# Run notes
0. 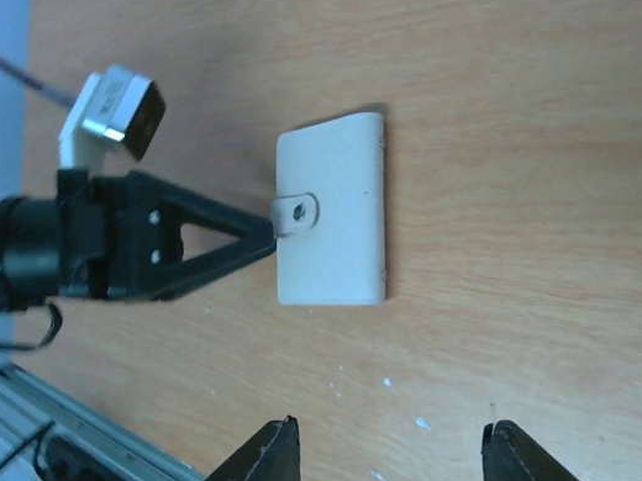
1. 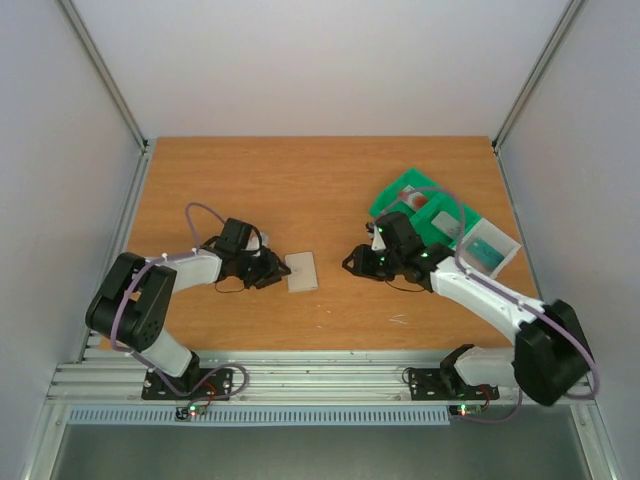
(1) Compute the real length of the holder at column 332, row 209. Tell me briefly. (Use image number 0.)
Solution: It's 0.103 metres long.
